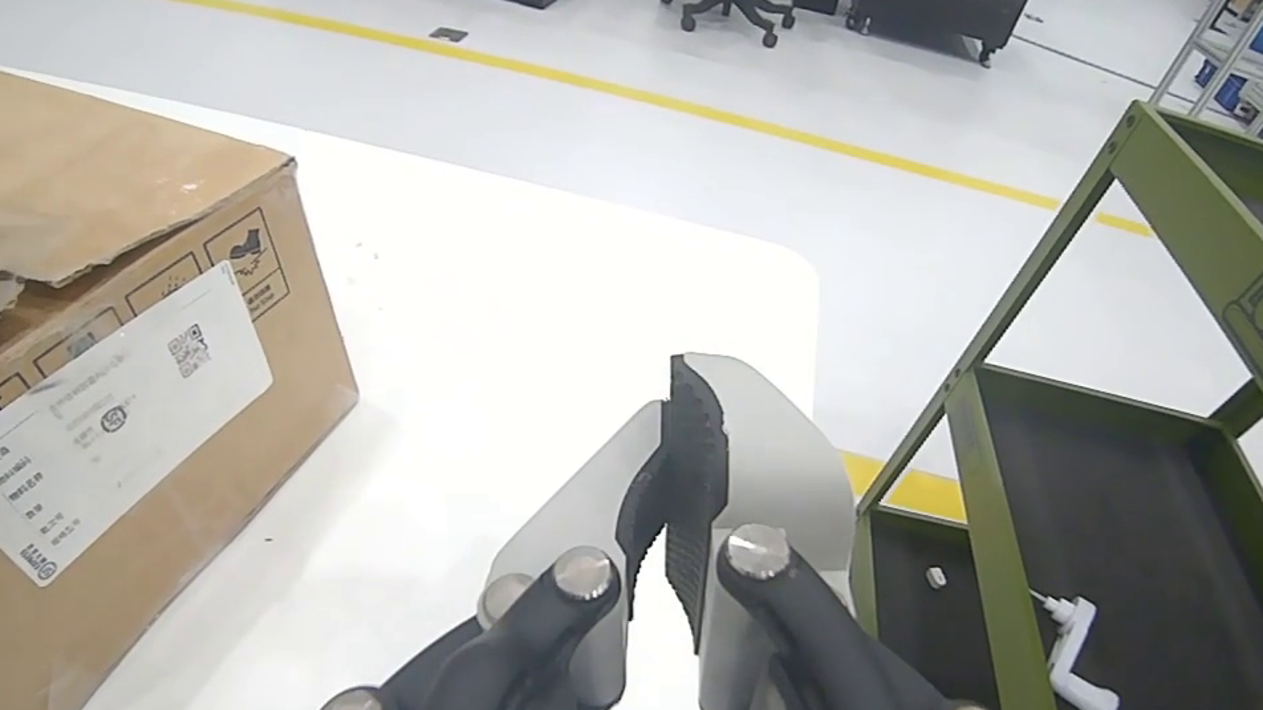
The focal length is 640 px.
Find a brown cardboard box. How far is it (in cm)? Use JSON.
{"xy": [61, 437], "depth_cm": 22.6}
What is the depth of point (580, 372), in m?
0.46
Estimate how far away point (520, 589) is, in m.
0.09
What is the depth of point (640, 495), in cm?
10.9
